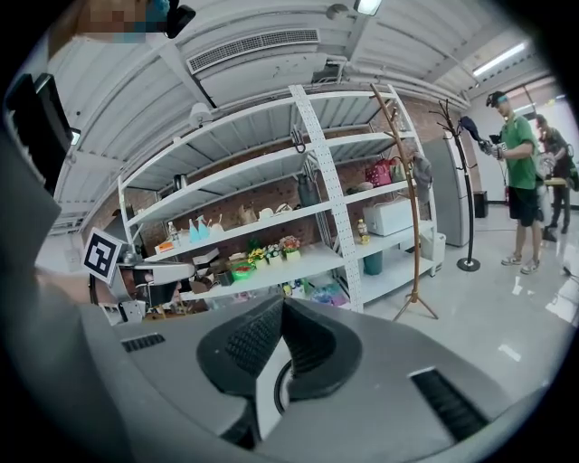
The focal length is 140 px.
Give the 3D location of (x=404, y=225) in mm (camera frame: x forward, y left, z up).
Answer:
(988, -1045, 62)

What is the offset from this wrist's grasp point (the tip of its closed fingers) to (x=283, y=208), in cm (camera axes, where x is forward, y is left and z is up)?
(88.0, 1.3, 22.9)

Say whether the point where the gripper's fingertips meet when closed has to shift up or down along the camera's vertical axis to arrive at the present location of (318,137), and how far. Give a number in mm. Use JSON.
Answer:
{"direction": "up", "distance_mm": 706}

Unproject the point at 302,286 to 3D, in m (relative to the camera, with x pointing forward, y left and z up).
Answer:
(1.287, -0.160, -0.525)

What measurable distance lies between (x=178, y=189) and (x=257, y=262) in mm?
957

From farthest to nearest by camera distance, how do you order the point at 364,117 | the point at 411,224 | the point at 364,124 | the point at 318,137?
the point at 364,124 → the point at 364,117 → the point at 411,224 → the point at 318,137

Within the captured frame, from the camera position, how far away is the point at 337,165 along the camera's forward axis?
1455 mm

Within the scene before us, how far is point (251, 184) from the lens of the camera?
136.6 cm

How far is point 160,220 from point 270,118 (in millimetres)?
1692

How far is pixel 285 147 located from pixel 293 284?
143.9 cm

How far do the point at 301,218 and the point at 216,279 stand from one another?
1086 millimetres

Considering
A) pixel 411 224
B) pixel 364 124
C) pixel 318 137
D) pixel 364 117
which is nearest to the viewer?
pixel 318 137

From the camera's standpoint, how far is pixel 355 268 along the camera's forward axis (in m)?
0.955

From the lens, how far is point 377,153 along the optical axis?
133.2 centimetres

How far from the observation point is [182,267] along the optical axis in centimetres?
20.7

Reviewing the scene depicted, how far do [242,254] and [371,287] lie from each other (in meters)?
1.357

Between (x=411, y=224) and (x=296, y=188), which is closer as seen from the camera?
(x=411, y=224)

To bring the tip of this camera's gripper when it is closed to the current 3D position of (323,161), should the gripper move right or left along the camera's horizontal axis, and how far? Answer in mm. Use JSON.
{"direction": "right", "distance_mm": 257}

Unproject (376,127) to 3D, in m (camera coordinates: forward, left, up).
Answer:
(1.356, -1.196, 1.386)

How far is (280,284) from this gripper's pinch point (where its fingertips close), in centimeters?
154.2

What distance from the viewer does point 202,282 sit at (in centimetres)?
98.8

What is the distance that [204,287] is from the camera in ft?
3.227

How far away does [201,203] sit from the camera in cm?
140.8

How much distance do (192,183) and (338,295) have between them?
2.066m

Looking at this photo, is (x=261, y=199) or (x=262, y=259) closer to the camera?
(x=262, y=259)

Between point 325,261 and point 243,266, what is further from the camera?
point 243,266

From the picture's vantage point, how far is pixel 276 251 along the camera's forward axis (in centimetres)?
116.0
